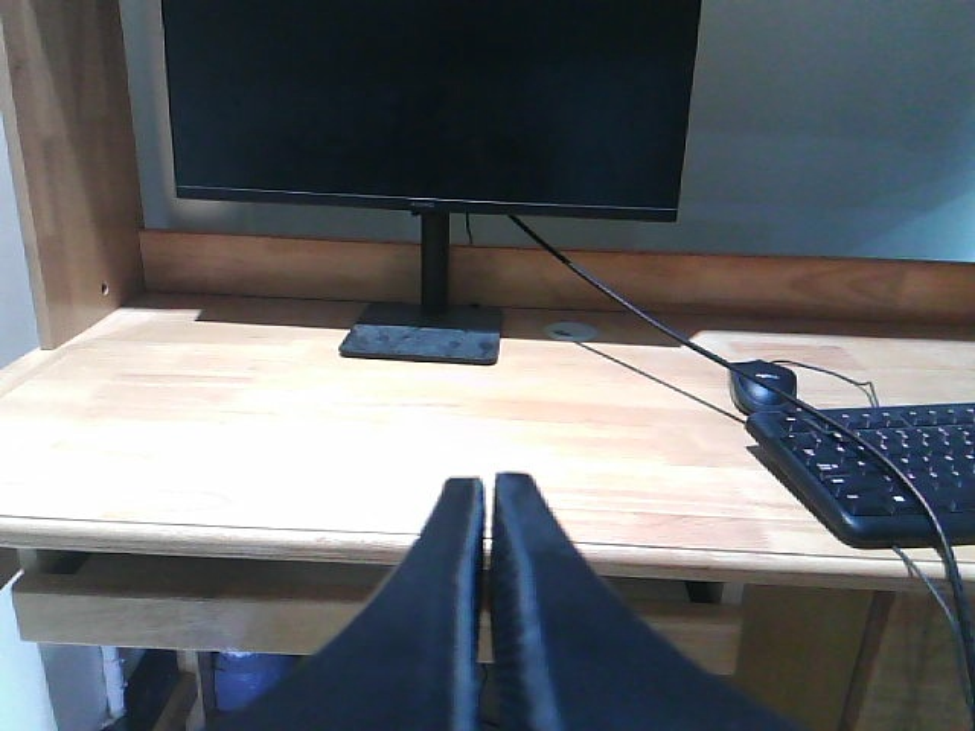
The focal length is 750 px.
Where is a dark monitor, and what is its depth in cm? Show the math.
Location: (433, 99)
Edges: (175, 181), (680, 181)
Size in the image = 680 - 175 = 505 px
Actual size ≈ 54.9 cm
Distance from the camera = focal length × actual size / size in the image = 750 × 54.9 / 505 = 81.5 cm
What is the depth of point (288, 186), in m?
0.837
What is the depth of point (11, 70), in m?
0.703
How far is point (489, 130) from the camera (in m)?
0.819
